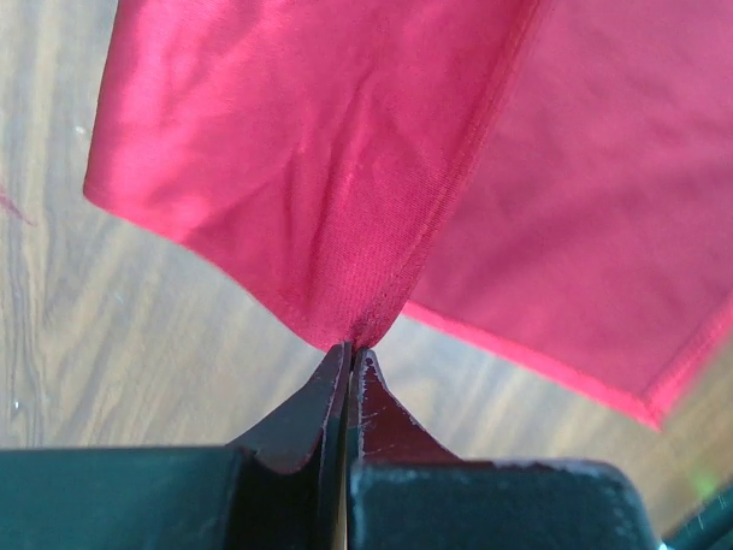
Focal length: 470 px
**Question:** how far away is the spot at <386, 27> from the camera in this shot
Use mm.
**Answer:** Depth: 184 mm.

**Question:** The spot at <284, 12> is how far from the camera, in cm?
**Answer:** Close to 18.7 cm.

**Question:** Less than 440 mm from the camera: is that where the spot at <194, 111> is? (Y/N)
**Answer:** Y

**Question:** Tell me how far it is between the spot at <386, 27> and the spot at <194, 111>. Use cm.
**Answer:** It's about 9.0 cm.

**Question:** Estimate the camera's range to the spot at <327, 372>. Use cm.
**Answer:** Estimated at 11.7 cm.

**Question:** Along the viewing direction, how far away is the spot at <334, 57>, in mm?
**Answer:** 191 mm.

